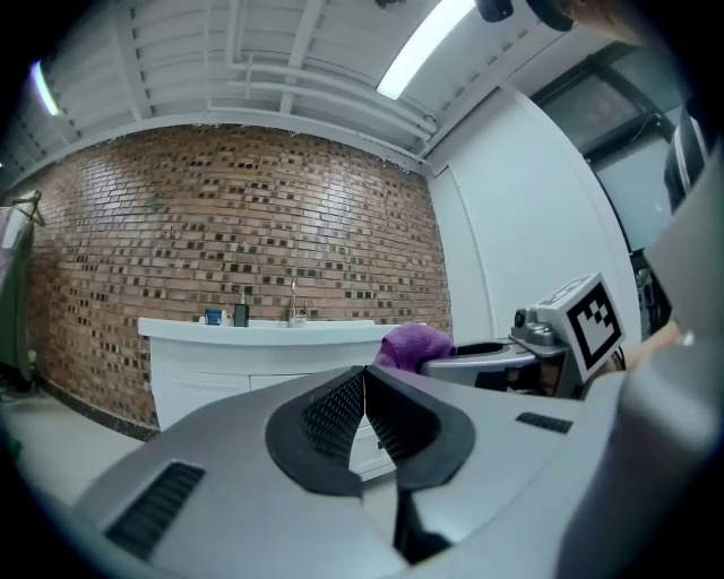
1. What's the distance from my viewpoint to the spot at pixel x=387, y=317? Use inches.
47.4 in
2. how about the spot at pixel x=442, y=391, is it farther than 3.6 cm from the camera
yes
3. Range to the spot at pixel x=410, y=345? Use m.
0.142 m
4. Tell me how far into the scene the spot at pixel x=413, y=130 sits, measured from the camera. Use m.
1.387 m
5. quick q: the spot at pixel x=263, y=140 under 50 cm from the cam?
no
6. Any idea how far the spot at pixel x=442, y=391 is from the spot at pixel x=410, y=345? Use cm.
7.0 cm
